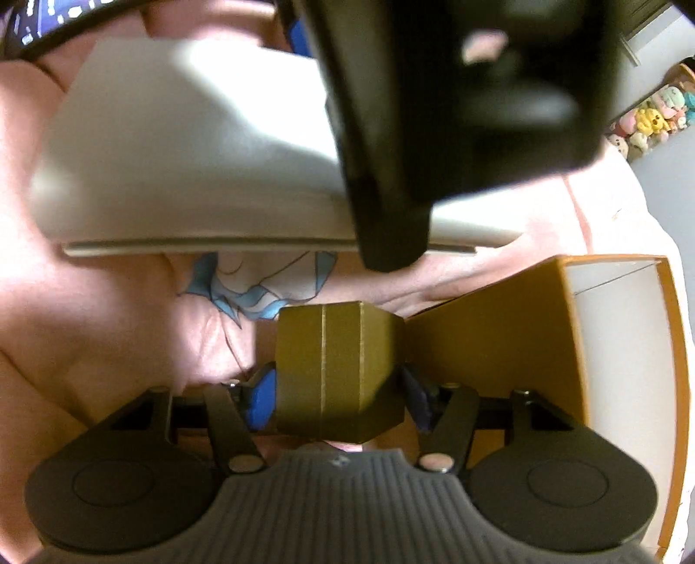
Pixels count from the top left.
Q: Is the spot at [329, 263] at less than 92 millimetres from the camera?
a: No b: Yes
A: a: No
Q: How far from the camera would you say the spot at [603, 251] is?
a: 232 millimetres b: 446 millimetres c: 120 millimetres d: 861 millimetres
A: a: 232 millimetres
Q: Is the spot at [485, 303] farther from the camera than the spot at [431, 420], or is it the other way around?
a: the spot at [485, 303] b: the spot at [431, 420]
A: a: the spot at [485, 303]
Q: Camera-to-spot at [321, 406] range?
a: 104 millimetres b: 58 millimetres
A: a: 104 millimetres
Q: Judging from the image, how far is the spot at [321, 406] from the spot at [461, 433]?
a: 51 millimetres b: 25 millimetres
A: a: 51 millimetres
